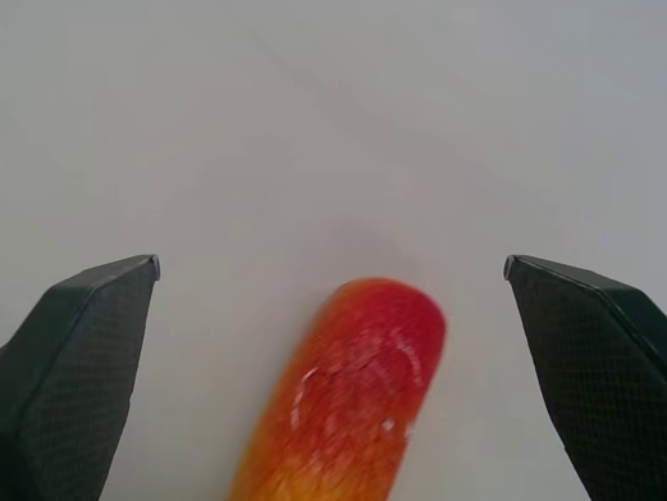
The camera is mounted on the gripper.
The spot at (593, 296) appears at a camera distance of 7.5 cm.
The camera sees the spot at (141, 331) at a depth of 9.2 cm.
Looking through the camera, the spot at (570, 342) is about 8.1 cm away.
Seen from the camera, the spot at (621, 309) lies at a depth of 7.2 cm.
